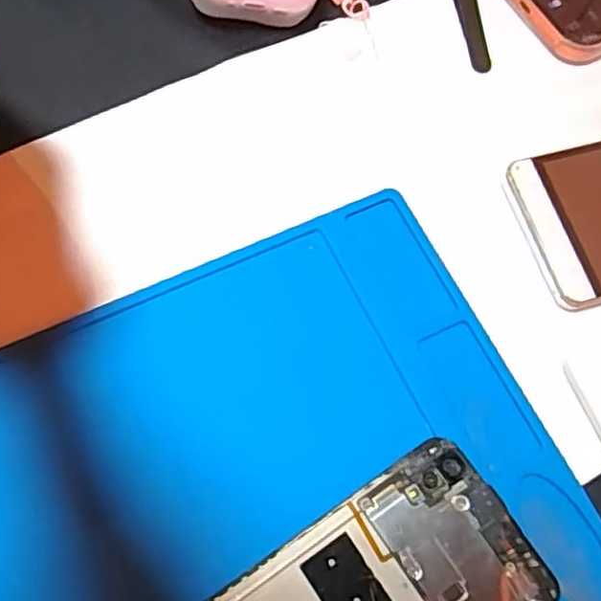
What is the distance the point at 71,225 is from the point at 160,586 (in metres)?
0.151

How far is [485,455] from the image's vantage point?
0.270 meters

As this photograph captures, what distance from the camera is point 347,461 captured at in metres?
0.263

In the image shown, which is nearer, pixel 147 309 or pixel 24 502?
pixel 24 502

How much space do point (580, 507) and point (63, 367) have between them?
209 mm

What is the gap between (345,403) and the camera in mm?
273

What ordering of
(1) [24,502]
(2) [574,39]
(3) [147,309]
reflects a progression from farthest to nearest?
1. (2) [574,39]
2. (3) [147,309]
3. (1) [24,502]

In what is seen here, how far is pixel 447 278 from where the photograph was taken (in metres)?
0.293

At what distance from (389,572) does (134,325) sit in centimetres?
13.7

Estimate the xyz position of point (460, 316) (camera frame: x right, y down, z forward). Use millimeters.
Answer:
(67, 6, 288)

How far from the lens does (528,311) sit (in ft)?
0.970

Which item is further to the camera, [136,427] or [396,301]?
[396,301]

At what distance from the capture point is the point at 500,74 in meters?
0.337

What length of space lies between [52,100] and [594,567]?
0.300m

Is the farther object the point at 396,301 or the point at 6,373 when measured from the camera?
the point at 396,301

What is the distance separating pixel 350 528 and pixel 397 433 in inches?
1.65

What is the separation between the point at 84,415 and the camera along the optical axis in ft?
0.853

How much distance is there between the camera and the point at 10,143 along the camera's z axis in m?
0.296

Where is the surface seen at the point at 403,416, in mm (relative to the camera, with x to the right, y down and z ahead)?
(40, 46, 272)

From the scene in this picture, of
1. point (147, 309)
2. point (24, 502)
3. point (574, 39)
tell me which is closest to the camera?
point (24, 502)

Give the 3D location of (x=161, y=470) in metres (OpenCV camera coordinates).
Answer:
(-0.055, 0.066, 0.257)

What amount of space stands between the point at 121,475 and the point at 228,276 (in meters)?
0.092

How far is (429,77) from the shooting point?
0.335 meters
